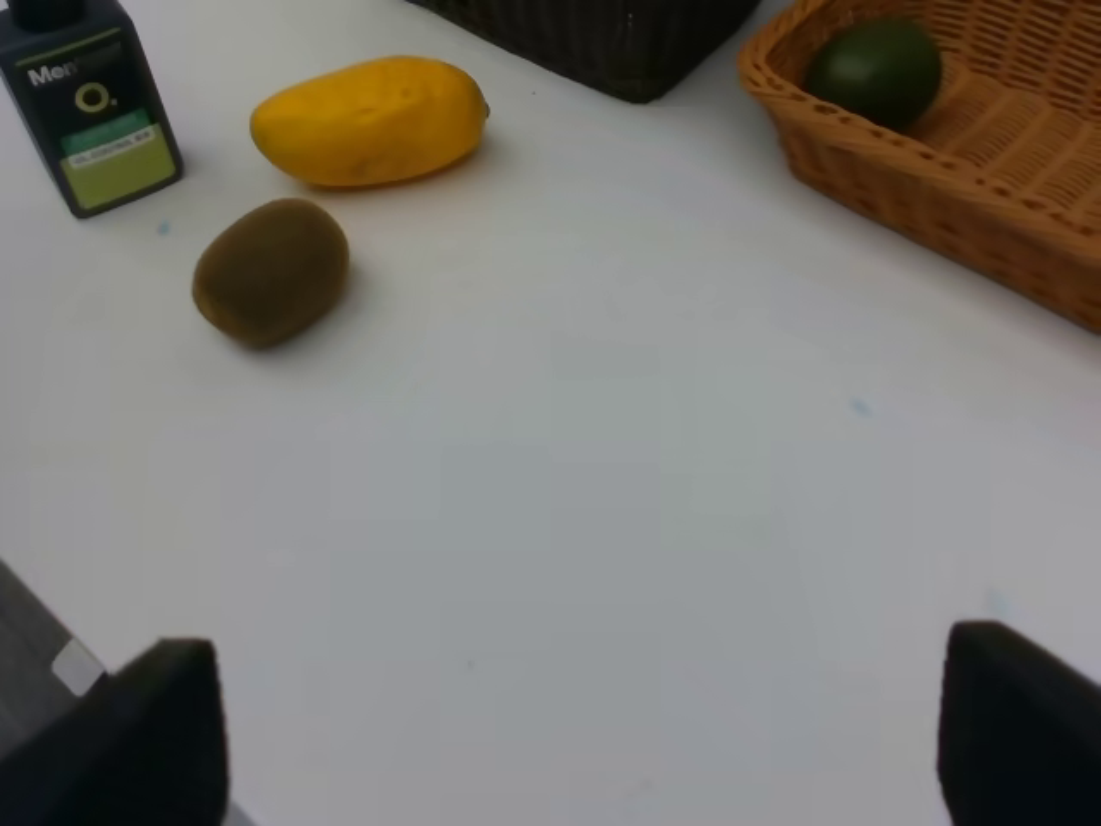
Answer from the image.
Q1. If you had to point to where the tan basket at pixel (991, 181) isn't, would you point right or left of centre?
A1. Left.

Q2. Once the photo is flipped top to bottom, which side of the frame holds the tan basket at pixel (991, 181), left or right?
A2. Right.

